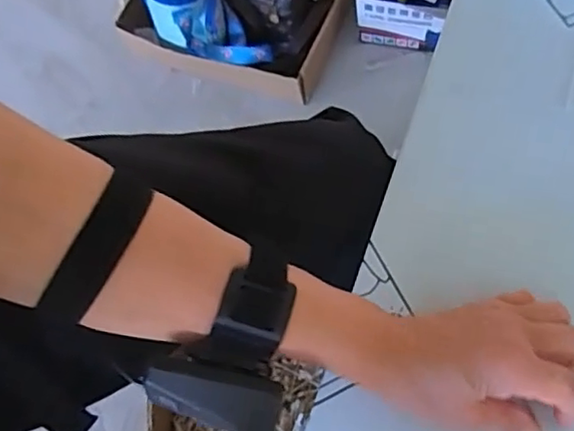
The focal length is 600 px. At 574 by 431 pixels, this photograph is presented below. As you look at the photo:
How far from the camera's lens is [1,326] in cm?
36.4

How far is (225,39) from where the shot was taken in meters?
1.014

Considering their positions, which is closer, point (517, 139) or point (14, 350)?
point (14, 350)

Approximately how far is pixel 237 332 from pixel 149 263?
0.055 metres

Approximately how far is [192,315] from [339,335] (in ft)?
0.252

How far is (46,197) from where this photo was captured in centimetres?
28.5

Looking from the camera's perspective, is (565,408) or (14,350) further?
(14,350)

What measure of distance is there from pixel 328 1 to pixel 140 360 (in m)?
0.795

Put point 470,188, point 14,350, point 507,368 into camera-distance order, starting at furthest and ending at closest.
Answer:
point 470,188 → point 14,350 → point 507,368

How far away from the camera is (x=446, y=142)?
0.444 m

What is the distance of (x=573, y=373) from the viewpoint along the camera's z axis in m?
0.308

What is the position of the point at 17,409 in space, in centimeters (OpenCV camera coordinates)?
(-16.7, 12.4, 40.5)

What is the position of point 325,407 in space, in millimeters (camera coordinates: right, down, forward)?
(24, 122, 369)

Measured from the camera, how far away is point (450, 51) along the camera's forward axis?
467mm

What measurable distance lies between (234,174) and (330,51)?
0.750 meters

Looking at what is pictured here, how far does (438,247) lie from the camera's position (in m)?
0.405

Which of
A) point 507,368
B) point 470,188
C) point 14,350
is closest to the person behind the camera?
point 507,368

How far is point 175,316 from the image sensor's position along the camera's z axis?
316mm

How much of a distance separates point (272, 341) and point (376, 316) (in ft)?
0.211

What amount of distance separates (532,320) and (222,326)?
17.5 centimetres

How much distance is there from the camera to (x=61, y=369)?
389 millimetres

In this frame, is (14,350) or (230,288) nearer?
(230,288)

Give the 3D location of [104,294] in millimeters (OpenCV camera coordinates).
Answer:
(-87, 40, 311)
